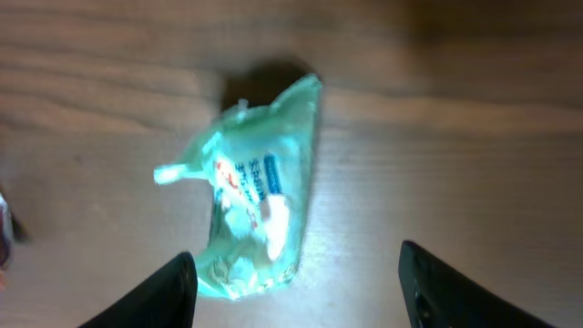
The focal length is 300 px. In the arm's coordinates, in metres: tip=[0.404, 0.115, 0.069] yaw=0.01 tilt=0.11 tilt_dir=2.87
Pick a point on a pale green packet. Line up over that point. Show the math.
Pale green packet: pixel (250, 154)
Spot straight below the gripper: (299, 203)
Error right in the picture ≈ -0.021 m
Error up in the picture ≈ 0.023 m
Picture right, in the arm's axes = (cos(yaw), sin(yaw)) = (cos(0.01), sin(0.01)) = (1.000, 0.010)
Picture up, in the arm's axes = (-sin(yaw), cos(yaw)) = (-0.010, 1.000)
Move = error right · picture right + error up · picture up = -0.021 · (1.000, 0.010) + 0.023 · (-0.010, 1.000) = (-0.021, 0.023) m
Target = tip + move = (0.404, 0.115) + (-0.021, 0.023) = (0.383, 0.138) m
Length of the move = √((-0.021)² + 0.023²) = 0.031 m
Lined up before moving (within 0.02 m)? 0.031 ≥ 0.02, so no
